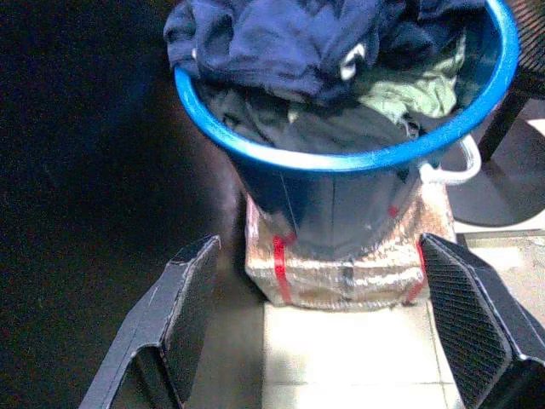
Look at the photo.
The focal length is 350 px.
the spot at pixel <513, 324> depth (from camera)	7.1 cm
the spot at pixel <479, 363> to the spot at pixel <444, 305> straight line	2.2 cm
the spot at pixel <321, 378> observed depth	70.5 cm
depth at the spot at pixel <489, 76>	30.0 cm
estimated depth of the spot at pixel <444, 305>	9.7 cm
depth to the spot at pixel <501, 292>	7.9 cm
the spot at pixel <479, 363>-the spot at pixel <197, 24> closer to camera	the spot at pixel <479, 363>
